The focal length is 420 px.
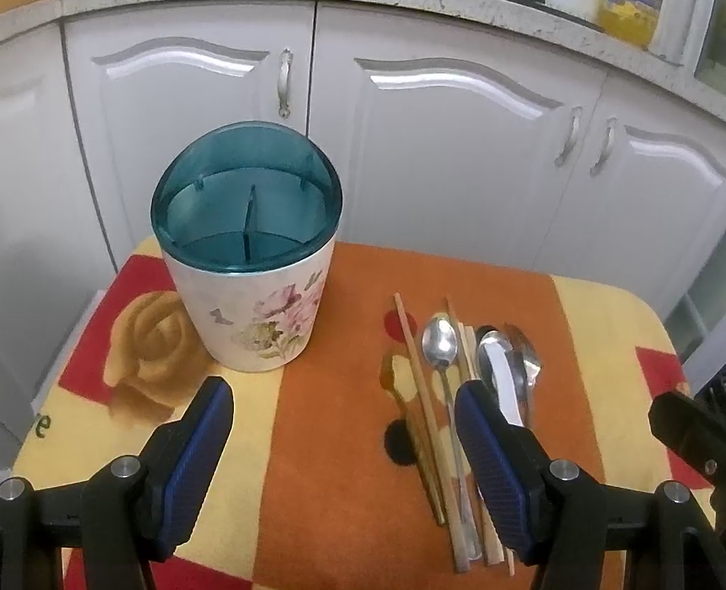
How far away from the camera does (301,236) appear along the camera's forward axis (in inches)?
11.02

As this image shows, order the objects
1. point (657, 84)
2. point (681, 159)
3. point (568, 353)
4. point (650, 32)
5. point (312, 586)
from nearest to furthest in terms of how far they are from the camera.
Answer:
point (312, 586)
point (568, 353)
point (657, 84)
point (681, 159)
point (650, 32)

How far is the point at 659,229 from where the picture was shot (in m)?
0.674

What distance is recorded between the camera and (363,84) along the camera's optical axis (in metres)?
0.557

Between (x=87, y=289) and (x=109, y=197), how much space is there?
20.9 centimetres

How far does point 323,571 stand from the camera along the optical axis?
0.678 ft

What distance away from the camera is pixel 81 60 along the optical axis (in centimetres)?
51.3

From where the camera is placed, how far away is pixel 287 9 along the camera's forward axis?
1.565 ft

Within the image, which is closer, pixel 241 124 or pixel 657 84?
pixel 241 124

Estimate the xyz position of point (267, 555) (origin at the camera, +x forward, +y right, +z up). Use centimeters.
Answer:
(20.9, -5.5, -15.6)

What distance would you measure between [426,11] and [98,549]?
612 millimetres

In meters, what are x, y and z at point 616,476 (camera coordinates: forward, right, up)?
(0.266, 0.205, -0.146)

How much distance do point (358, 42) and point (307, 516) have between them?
569mm

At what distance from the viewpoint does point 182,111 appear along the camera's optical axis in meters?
0.595

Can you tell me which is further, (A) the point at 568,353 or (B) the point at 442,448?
(A) the point at 568,353

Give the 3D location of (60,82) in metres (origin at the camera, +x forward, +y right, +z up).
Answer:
(0.517, -0.527, 0.374)

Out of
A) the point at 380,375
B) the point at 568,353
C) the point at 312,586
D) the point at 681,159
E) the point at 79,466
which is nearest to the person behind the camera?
the point at 312,586

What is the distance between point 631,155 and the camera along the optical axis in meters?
0.579

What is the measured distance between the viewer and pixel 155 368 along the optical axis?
0.289 m

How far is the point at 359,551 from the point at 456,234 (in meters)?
0.602

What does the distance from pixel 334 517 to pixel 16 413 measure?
681 mm

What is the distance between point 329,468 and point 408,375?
0.098m

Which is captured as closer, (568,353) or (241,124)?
(241,124)
